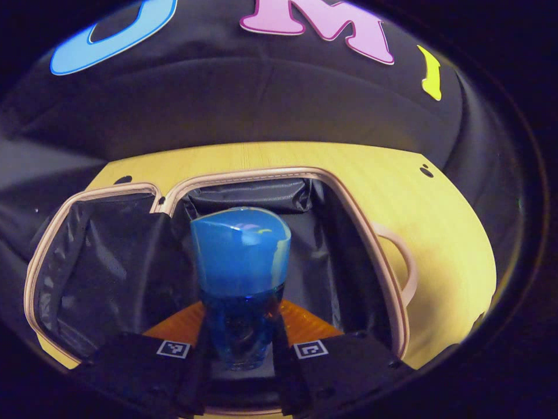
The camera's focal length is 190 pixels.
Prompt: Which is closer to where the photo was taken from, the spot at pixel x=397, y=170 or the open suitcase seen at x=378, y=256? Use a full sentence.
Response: The spot at pixel x=397, y=170 and the open suitcase seen at x=378, y=256 differ in depth, and the closer of them is the open suitcase seen at x=378, y=256.

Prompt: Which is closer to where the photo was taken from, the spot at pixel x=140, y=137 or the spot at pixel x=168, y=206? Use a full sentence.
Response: The spot at pixel x=140, y=137 and the spot at pixel x=168, y=206 differ in depth, and the closer of them is the spot at pixel x=168, y=206.

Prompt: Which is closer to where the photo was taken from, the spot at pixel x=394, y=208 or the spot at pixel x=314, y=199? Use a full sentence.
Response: The spot at pixel x=394, y=208 and the spot at pixel x=314, y=199 differ in depth, and the closer of them is the spot at pixel x=314, y=199.

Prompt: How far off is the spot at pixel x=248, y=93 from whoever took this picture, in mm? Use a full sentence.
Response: The range from the camera to the spot at pixel x=248, y=93 is 297 millimeters.

